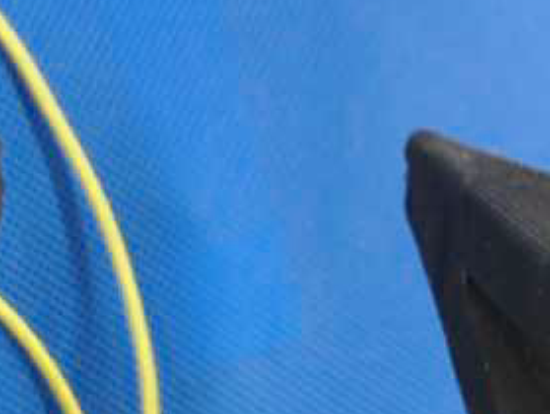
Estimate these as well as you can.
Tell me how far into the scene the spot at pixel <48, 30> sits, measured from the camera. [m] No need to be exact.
0.20 m, roughly.
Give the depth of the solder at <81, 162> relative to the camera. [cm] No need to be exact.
Roughly 20 cm from the viewpoint.
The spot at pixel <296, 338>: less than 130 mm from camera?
No
